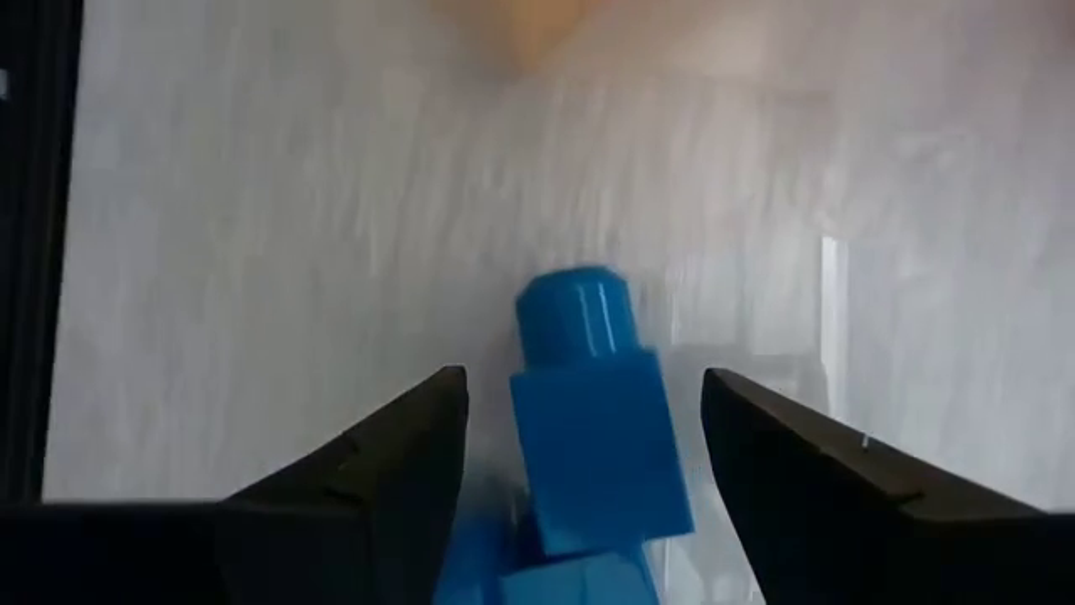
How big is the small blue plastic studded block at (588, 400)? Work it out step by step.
Actual span ≈ 6.1 cm
Edge pixels: (561, 271), (620, 549)
Span in pixels = sqrt((620 - 561)^2 + (549 - 271)^2) = 284 px
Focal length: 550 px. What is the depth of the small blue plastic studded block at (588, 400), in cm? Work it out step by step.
Distance from the camera = focal length * actual span / span in pixels = 550 * 6.1 / 284 = 11.8 cm
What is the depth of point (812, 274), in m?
0.140
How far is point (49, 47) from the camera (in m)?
0.164
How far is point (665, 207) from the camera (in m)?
0.145
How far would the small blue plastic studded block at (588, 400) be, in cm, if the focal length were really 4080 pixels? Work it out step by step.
Distance from the camera = focal length * actual span / span in pixels = 4080 * 6.1 / 284 = 87.6 cm
